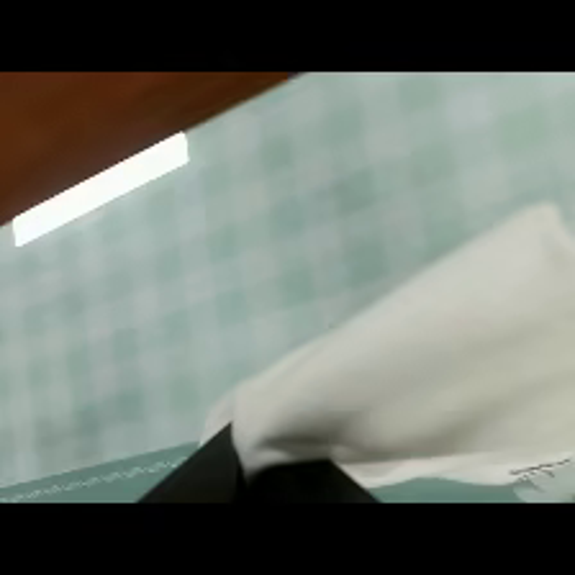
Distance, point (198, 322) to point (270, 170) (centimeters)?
Around 18.6 cm.
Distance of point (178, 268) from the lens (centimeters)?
Around 68.7 cm.
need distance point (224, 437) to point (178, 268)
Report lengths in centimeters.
Around 52.6 cm.
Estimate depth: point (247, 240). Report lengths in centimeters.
Around 64.8 cm.
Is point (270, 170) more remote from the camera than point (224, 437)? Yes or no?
Yes.
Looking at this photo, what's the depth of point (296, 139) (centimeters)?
Around 62.8 cm.
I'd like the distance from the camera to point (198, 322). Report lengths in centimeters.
Around 66.9 cm.
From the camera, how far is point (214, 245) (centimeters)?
Around 66.8 cm.
